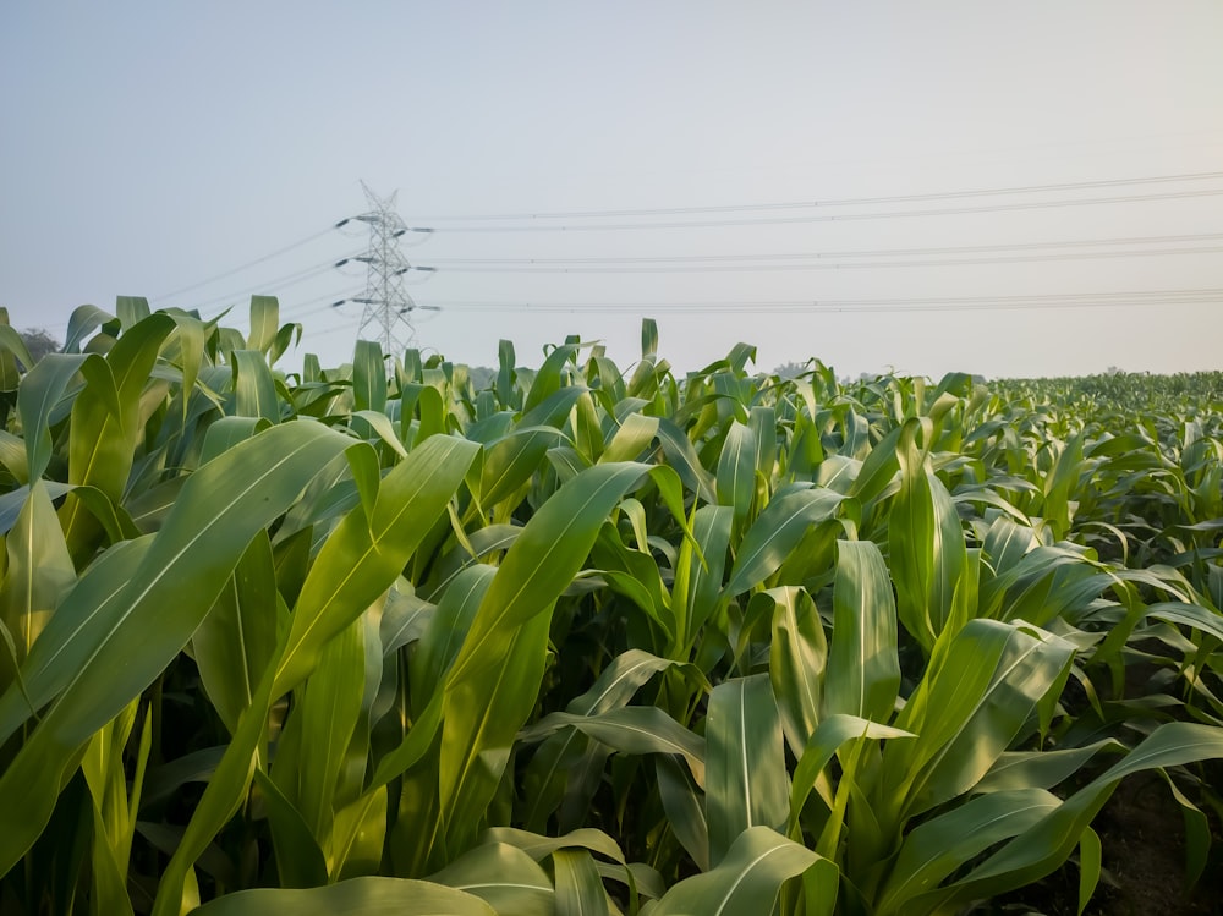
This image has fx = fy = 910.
How far does the green leaf seen at x=925, y=544 lie from the point of view of this shot?
(A) 2.32 meters
(B) 1.00 meters
(C) 1.52 meters
(D) 0.66 meters
C
How far does the broad green leaf seen at x=109, y=424 lie from the point of view of this shot?
(A) 1.94 meters
(B) 1.37 meters
B
How far does the spot at x=908, y=757 lie from the point of view of this shot?
(A) 3.00 meters
(B) 1.95 meters
(C) 0.83 meters
(D) 1.27 meters
D
How far does the spot at x=964, y=685 lie from the point of view of this shot?
(A) 4.08 meters
(B) 1.24 meters
(C) 2.74 meters
(D) 1.84 meters
B
How far does the spot at x=522, y=654 lie from the point of view of this shot?
(A) 1.15 meters
(B) 2.02 meters
A
How far does the spot at x=548, y=553 lie from the point of view of this shot?
(A) 0.29 meters
(B) 0.55 meters
(C) 1.02 meters
C
What is the direct line distance between the spot at x=908, y=757 and the broad green leaf seen at x=109, y=424?
(A) 2.57 meters
(B) 1.27 meters
B
